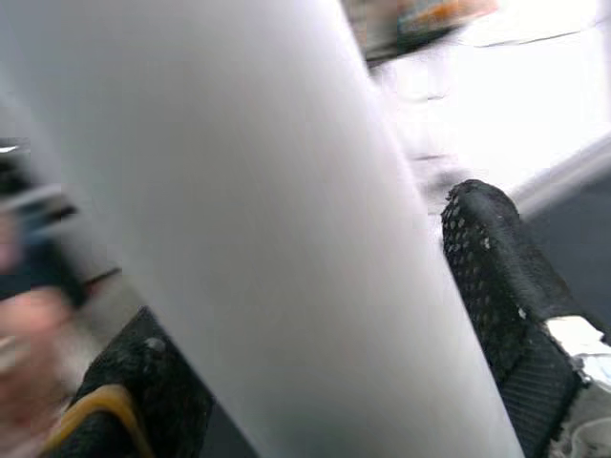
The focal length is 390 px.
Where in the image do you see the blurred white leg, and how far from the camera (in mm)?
[258, 239], 45 mm

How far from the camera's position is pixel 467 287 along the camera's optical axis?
70 mm

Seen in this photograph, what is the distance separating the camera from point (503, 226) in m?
0.07

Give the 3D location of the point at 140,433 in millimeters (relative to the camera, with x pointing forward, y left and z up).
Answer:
(56, 24, -31)

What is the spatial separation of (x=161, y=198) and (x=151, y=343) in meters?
0.03

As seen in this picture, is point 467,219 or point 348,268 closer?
point 348,268

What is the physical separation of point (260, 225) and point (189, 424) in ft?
0.14

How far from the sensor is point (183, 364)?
0.06 meters

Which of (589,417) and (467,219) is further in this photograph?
(467,219)

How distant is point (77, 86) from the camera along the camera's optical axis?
74mm

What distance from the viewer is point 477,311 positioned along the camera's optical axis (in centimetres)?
6.6

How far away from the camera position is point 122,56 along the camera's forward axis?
1.61 inches

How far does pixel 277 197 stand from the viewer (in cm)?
4.4

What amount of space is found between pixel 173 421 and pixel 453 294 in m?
0.05

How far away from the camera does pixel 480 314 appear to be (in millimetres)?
65

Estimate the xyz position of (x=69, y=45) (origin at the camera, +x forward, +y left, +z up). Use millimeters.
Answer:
(72, 45, 33)
